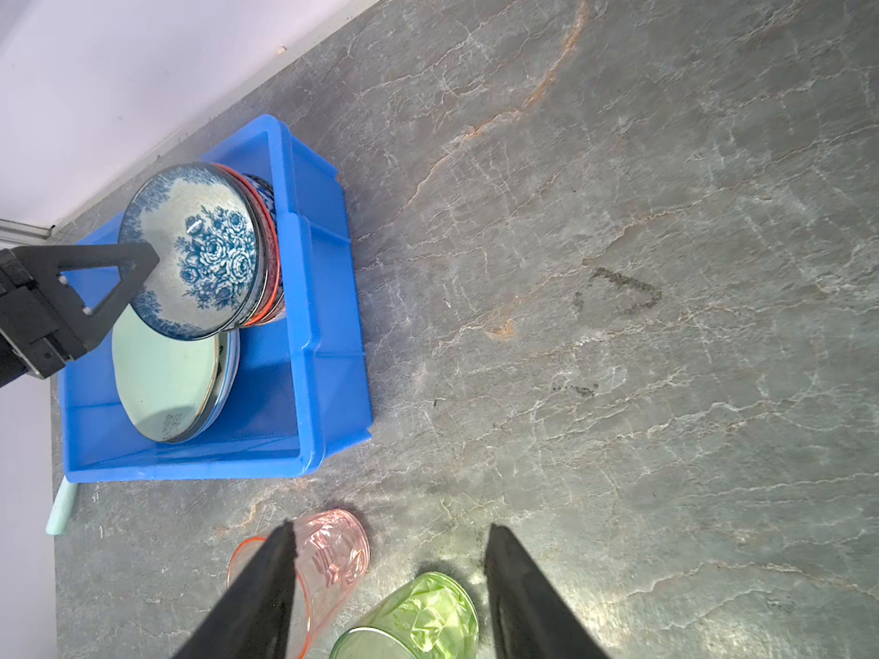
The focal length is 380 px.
whats the distance gripper tips -> the translucent green cup
Give it in cm. 17.7 centimetres
